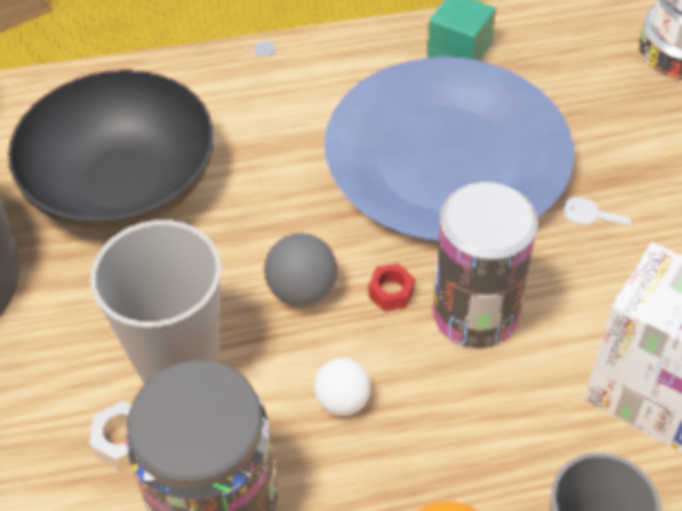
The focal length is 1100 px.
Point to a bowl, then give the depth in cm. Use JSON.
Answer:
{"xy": [112, 149], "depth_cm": 95.4}

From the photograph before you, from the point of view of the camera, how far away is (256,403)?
26.66 inches

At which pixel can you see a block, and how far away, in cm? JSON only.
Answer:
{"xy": [460, 27], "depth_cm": 98.0}

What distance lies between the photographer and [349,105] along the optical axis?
0.960 meters

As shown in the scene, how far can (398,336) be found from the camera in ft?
2.757

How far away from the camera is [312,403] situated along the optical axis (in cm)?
80.7

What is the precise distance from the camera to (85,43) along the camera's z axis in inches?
93.40

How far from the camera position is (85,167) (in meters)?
0.942

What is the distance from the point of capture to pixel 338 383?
30.42 inches

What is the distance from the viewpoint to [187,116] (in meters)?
0.944

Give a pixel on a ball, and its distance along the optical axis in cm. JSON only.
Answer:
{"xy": [301, 269], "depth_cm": 81.6}
